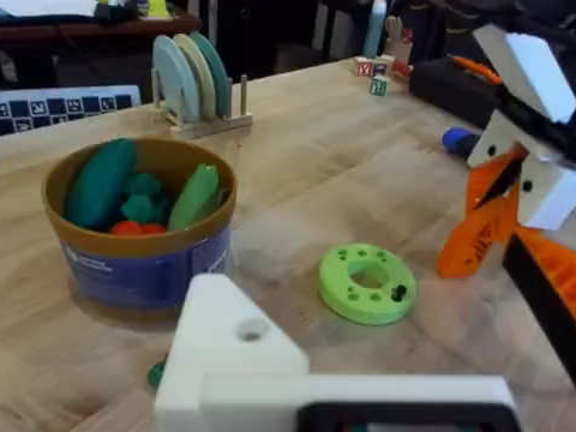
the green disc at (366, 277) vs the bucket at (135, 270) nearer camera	The bucket
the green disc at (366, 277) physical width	9cm
